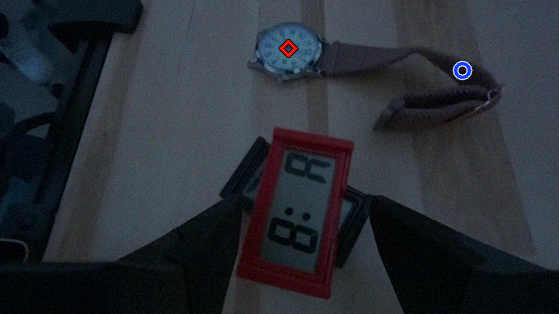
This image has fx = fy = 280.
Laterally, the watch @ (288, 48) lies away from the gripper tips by 5 mm to the left.
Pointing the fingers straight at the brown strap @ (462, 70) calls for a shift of 80 mm to the right and 48 mm up.
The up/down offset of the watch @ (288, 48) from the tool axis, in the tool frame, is 58 mm up.
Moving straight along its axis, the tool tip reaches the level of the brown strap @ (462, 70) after 49 mm.
